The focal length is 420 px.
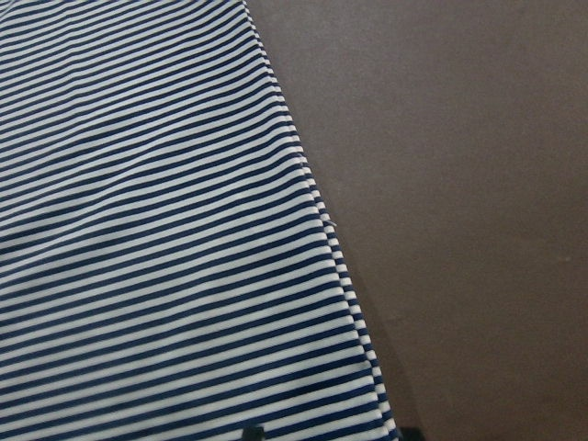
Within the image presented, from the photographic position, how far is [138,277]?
0.657ft

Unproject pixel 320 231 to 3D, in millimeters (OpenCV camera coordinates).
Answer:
(11, 5, 188)

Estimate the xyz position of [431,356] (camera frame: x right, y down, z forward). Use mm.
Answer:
(55, 56, 172)

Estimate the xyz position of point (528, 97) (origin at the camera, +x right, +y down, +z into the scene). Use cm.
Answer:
(11.0, -5.7, 20.1)

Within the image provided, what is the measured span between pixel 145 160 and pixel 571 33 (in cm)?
22.1

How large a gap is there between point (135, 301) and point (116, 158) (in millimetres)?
78

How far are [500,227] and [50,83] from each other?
0.257m

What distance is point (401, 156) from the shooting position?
20.2 cm

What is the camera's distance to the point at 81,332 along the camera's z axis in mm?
196

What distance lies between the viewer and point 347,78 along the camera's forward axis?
0.220 meters

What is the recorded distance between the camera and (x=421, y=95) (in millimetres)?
210

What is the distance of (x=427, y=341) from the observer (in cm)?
17.4

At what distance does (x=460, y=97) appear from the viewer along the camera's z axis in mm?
206

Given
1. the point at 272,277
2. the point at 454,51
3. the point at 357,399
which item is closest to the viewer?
the point at 357,399

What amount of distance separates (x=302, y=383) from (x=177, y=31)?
0.204 metres

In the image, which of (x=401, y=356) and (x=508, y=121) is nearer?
(x=401, y=356)

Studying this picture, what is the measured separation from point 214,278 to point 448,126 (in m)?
0.131

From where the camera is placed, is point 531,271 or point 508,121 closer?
point 531,271

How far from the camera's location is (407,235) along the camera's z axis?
189 millimetres

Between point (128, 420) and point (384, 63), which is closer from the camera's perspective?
point (128, 420)

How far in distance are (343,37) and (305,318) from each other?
149 millimetres

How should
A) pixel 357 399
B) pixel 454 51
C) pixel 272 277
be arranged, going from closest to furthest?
pixel 357 399
pixel 272 277
pixel 454 51

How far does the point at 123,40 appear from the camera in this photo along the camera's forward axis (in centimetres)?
25.1
